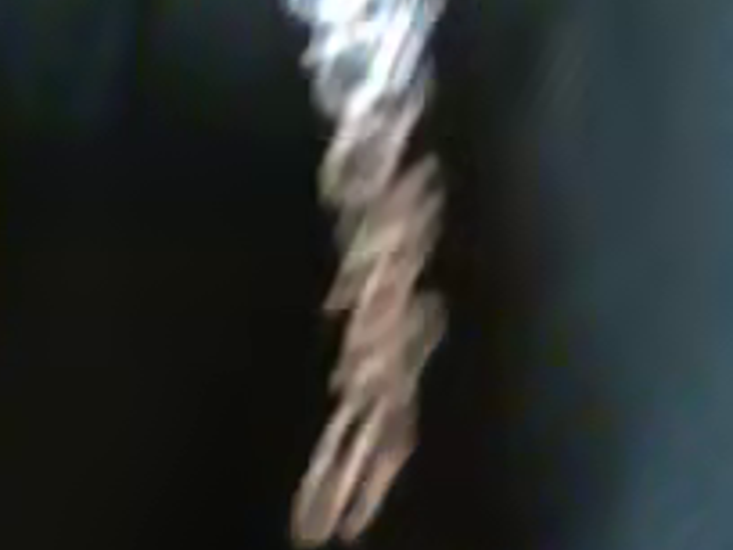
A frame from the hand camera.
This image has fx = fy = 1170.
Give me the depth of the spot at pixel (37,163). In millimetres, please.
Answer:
Looks like 97 mm.
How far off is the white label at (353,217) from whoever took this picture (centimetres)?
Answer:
It's roughly 10.0 cm from the lens.
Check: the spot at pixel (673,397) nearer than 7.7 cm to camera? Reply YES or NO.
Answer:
NO
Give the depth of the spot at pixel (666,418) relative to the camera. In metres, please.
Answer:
The spot at pixel (666,418) sits about 0.104 m away.
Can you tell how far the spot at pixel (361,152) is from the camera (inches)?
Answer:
The camera is 3.9 in from the spot at pixel (361,152).
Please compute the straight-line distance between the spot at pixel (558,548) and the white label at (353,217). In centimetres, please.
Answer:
It comes to 3.4 cm.
